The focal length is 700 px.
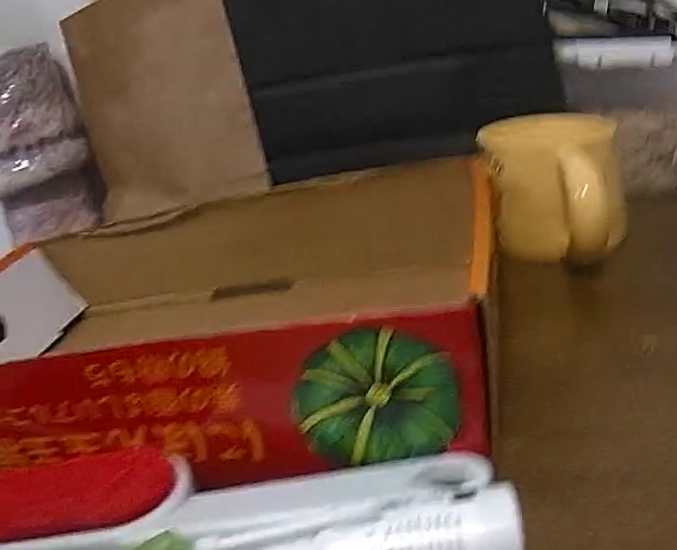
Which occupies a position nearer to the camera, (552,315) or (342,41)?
(552,315)

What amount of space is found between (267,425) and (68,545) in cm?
8.2

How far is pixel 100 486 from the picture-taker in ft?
0.772

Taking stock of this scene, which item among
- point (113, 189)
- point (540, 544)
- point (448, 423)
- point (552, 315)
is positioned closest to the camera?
point (540, 544)

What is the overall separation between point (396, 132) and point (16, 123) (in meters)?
0.374

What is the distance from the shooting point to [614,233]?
0.427m

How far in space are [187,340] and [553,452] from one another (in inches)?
5.57

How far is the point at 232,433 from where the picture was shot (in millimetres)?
251

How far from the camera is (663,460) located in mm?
235

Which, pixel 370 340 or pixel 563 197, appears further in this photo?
pixel 563 197

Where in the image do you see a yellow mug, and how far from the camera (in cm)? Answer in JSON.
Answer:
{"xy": [555, 189], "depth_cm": 41.3}

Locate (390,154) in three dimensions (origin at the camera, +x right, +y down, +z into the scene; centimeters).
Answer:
(4.3, -9.9, 57.0)

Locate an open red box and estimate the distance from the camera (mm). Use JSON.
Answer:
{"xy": [186, 416], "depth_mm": 252}

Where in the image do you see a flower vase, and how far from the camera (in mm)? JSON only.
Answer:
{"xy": [16, 132], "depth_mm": 650}

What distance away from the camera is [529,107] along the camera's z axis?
52.3 centimetres

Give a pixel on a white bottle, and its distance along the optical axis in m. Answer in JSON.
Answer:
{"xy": [413, 548], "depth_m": 0.186}

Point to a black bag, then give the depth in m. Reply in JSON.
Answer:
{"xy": [375, 0], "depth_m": 0.528}

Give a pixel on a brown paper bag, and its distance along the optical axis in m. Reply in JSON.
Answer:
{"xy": [167, 76], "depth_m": 0.639}

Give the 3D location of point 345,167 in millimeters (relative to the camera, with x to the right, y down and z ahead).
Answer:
(8, -90, 584)

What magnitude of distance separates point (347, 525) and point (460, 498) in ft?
0.113

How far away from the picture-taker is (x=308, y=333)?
229 millimetres

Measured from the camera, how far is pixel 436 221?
434mm

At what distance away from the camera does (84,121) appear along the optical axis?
0.712m
